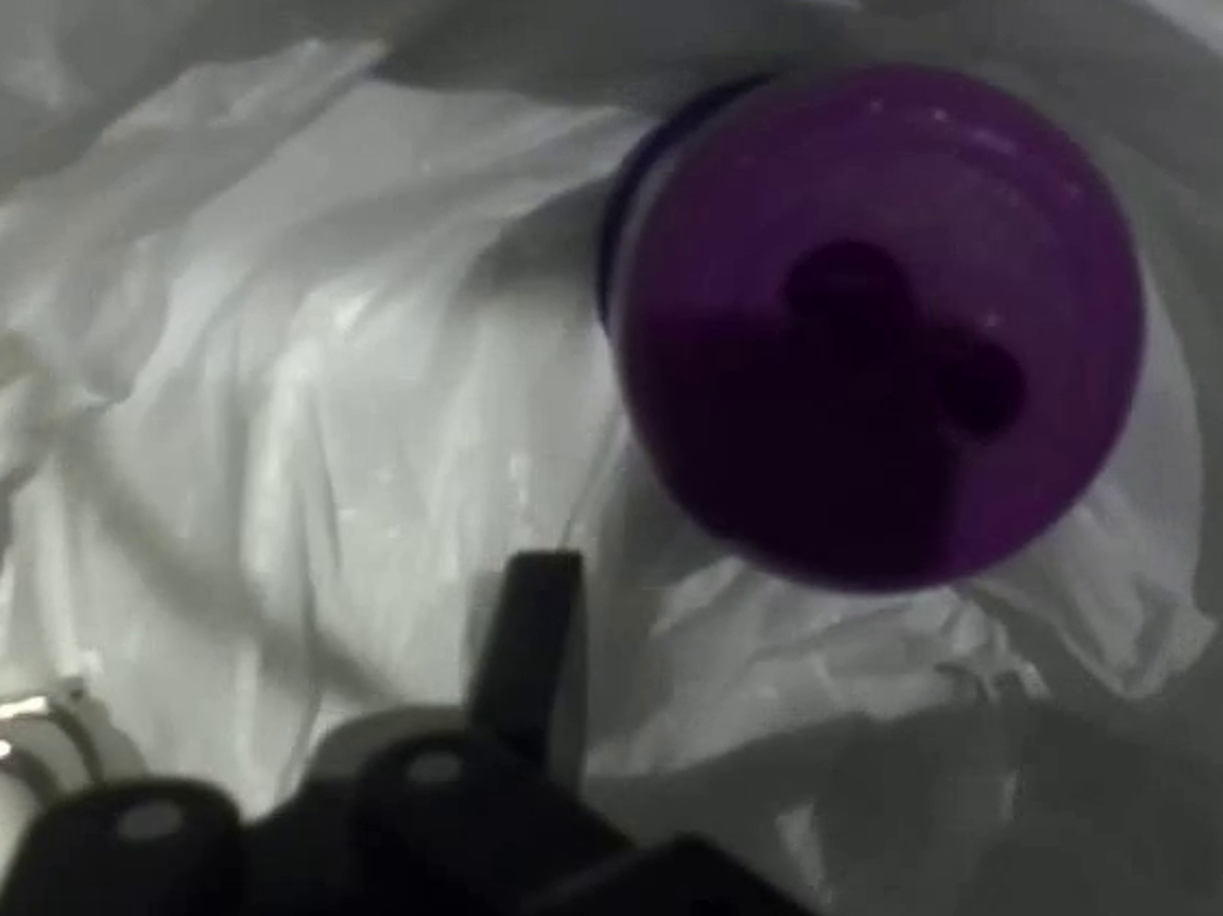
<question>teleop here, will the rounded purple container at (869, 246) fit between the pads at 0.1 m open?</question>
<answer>Yes.</answer>
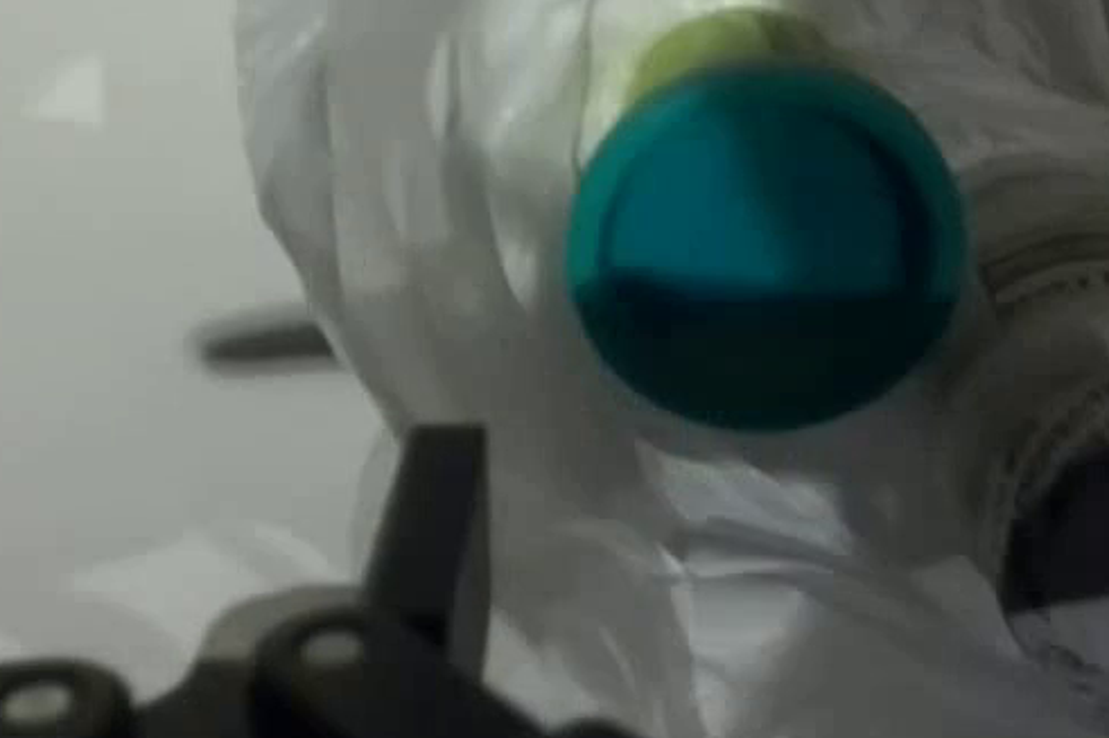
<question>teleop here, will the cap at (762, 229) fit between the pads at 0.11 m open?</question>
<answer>Yes.</answer>
